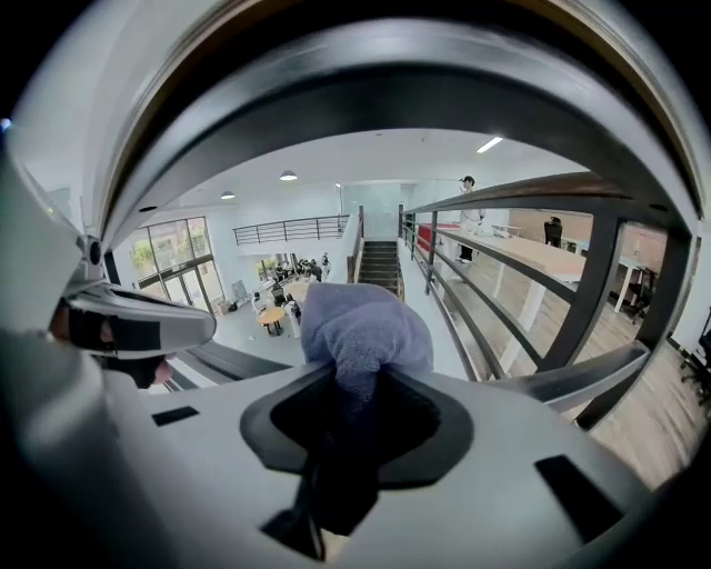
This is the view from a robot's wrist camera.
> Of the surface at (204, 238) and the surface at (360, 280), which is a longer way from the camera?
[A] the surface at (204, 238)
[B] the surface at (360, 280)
A
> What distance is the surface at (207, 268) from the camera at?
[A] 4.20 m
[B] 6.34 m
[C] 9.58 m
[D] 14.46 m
B
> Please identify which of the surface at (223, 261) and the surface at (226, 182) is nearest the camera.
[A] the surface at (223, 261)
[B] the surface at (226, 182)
B
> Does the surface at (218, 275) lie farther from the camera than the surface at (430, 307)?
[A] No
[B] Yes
B
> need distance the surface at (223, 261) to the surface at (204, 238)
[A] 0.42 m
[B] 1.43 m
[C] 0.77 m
B
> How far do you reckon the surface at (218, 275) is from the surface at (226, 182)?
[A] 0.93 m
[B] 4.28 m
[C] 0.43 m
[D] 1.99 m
B
